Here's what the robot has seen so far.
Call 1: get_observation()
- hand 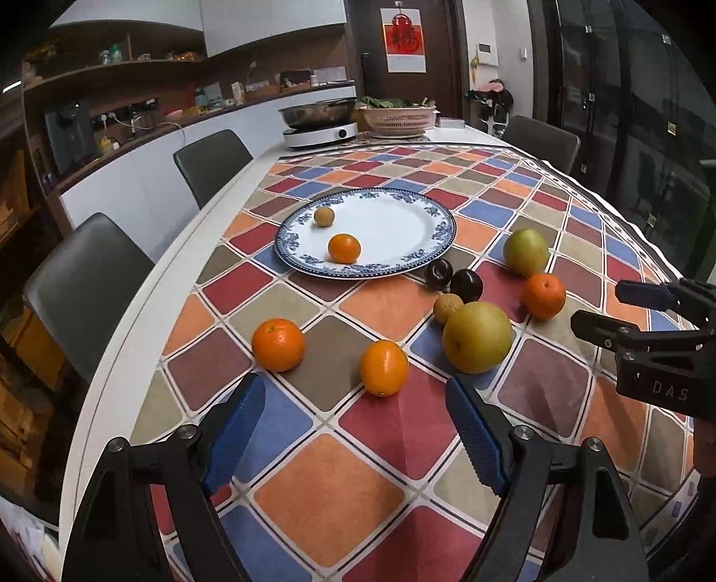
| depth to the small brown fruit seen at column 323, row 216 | 13.4 inches. |
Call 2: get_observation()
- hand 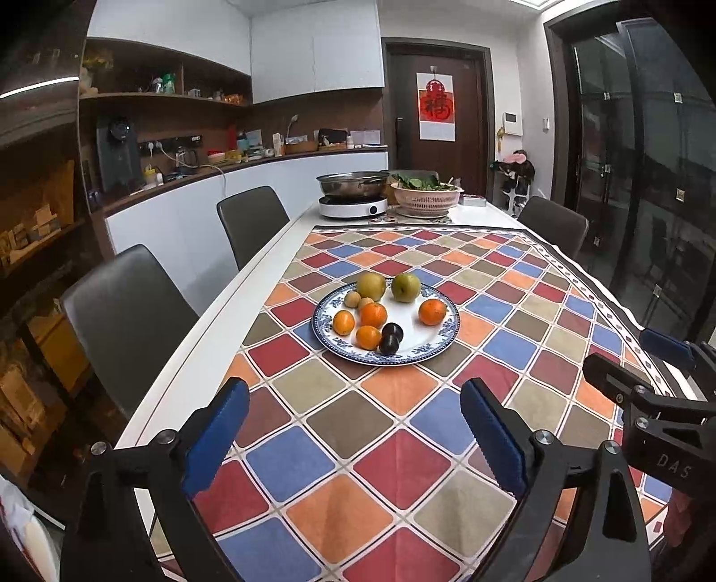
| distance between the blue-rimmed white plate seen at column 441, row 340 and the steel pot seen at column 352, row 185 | 26.9 inches. |
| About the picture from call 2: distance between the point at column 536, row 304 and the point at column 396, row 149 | 88.3 inches. |
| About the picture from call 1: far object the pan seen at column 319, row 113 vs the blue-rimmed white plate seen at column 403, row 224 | The pan. |
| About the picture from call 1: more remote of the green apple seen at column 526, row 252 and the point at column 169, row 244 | The point at column 169, row 244. |
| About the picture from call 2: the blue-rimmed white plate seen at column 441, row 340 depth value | 13.9 inches. |
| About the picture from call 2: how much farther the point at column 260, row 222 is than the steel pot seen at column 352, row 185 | 5.6 inches. |
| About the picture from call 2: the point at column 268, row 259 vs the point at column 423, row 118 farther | The point at column 423, row 118. |
